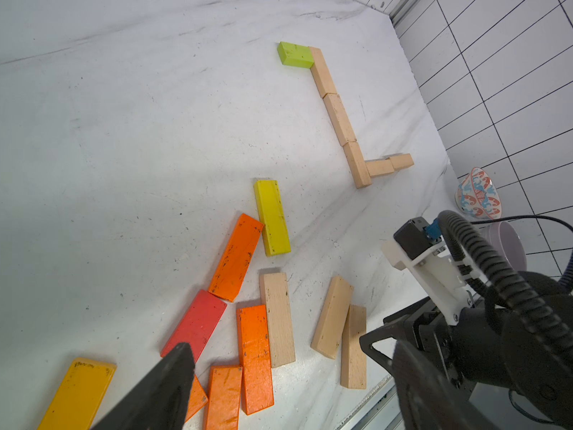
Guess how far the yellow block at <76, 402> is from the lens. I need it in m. 0.17 m
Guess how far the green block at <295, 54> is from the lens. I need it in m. 0.40 m
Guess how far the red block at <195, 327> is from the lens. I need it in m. 0.22 m
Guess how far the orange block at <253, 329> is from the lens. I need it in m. 0.25 m
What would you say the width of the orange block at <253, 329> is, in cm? 3 cm
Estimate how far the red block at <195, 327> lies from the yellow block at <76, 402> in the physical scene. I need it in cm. 9 cm
